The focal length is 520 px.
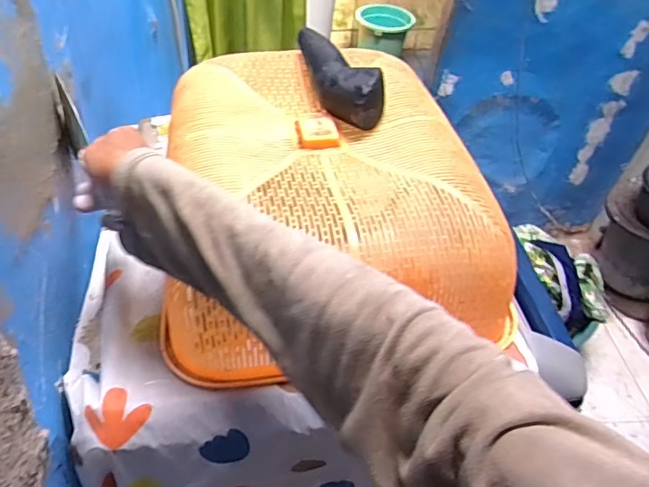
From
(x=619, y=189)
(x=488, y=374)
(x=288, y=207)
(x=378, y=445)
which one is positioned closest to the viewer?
(x=488, y=374)

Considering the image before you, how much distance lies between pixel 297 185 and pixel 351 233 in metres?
0.079

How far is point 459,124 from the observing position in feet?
6.069

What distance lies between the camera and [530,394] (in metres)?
0.263

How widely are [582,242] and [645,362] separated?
1.927 ft

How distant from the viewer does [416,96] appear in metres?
0.580

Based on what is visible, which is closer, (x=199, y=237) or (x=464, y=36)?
(x=199, y=237)

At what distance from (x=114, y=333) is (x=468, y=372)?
1.117 ft

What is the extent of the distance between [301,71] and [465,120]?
1340 mm

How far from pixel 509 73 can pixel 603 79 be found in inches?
14.54

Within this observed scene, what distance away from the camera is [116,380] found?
0.446 m

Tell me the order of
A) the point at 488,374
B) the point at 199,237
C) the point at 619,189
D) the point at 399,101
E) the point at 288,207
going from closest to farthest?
the point at 488,374 → the point at 199,237 → the point at 288,207 → the point at 399,101 → the point at 619,189

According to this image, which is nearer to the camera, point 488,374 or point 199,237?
point 488,374

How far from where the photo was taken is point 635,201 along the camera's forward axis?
1.759 m

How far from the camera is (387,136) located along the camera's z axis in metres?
0.532

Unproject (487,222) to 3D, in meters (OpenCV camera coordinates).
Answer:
(0.133, -0.018, 0.447)

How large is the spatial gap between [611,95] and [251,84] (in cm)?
174.5

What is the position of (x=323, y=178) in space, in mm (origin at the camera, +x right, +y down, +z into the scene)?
(-2, -60, 482)

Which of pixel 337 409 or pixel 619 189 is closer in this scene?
pixel 337 409

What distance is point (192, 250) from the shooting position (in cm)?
36.0

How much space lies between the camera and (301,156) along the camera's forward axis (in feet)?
1.665

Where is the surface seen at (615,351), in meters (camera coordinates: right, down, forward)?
(0.971, 0.364, 1.856)

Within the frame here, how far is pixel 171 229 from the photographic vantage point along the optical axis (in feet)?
1.189
